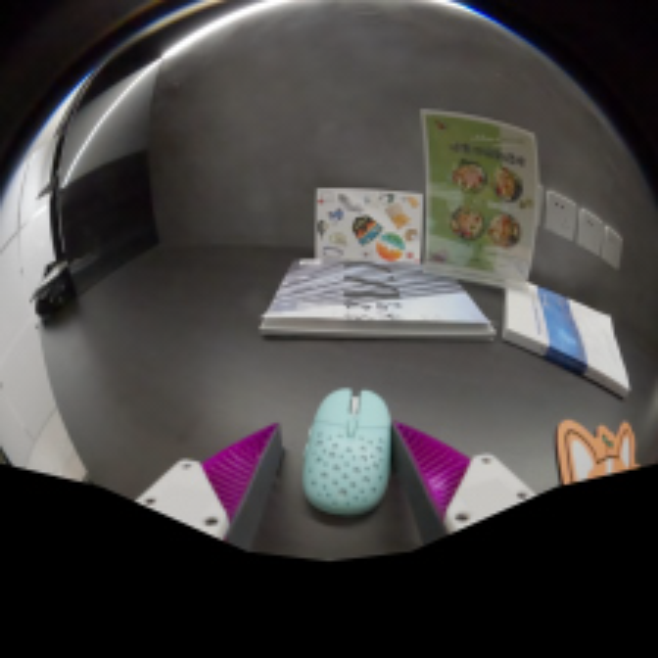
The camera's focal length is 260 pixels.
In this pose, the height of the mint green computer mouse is 5.1 cm.
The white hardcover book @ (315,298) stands 2.1 cm high.
